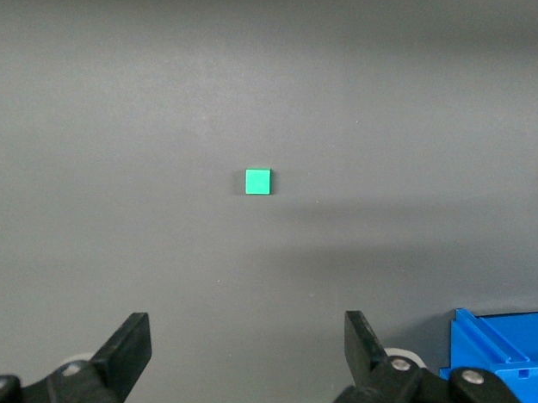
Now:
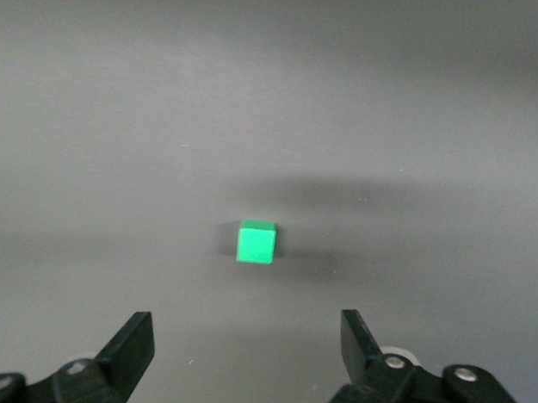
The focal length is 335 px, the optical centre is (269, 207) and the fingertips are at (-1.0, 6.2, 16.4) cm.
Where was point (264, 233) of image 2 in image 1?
[263, 172]
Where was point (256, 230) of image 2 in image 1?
[257, 170]
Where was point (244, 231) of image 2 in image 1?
[248, 171]
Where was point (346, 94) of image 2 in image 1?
[311, 72]
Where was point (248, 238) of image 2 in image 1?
[252, 176]
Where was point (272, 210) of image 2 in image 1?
[268, 159]
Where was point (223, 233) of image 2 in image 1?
[234, 178]
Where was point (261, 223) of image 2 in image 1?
[260, 168]
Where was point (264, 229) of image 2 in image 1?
[263, 169]
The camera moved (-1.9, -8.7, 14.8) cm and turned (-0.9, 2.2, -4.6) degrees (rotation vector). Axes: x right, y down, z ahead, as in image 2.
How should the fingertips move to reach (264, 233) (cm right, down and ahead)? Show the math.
Match in image 1: (263, 172)
Lens distortion: small
Corrected for the turn = (263, 172) rotated by (0.9, -2.2, 4.6) degrees = (253, 166)
Shift in y = 166 − 233 = -67 px
Pixels from centre = 166 − 207 = -41 px
Depth = (focal length × move down − pixels from centre × move ahead) / shift = (335 × (-8.7) − (-41) × 14.8) / (-67) = (-2914.5 − (-606.8)) / (-67) = -2307.7 / (-67) = 34.4 cm
Right of the camera = (x − centre x) × depth / focal length = (264 − 269) × 34.4 / 335 = -0.5 cm
Down from the camera = (y − centre y) × depth / focal length = (233 − 207) × 34.4 / 335 = 2.7 cm
From the fingertips = (right, down, depth) − fingertips = (-0.5, 2.7, 34.4) − (-1.0, 6.2, 16.4) = (0.5, -3.5, 18.0) cm
Between the fingers? no
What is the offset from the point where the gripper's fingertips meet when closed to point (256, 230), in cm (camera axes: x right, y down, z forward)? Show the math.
Match in image 1: (257, 170)
Lens distortion: small
Corrected for the turn = (257, 170) rotated by (0.9, -2.2, 4.6) degrees = (247, 163)
Shift in y = 163 − 230 = -67 px
Pixels from centre = 163 − 207 = -44 px
Depth = (focal length × move down − pixels from centre × move ahead) / shift = (335 × (-8.7) − (-44) × 14.8) / (-67) = (-2914.5 − (-651.2)) / (-67) = -2263.3 / (-67) = 33.8 cm
Right of the camera = (x − centre x) × depth / focal length = (256 − 269) × 33.8 / 335 = -1.3 cm
Down from the camera = (y − centre y) × depth / focal length = (230 − 207) × 33.8 / 335 = 2.3 cm
From the fingertips = (right, down, depth) − fingertips = (-1.3, 2.3, 33.8) − (-1.0, 6.2, 16.4) = (-0.3, -3.9, 17.4) cm
Between the fingers? no
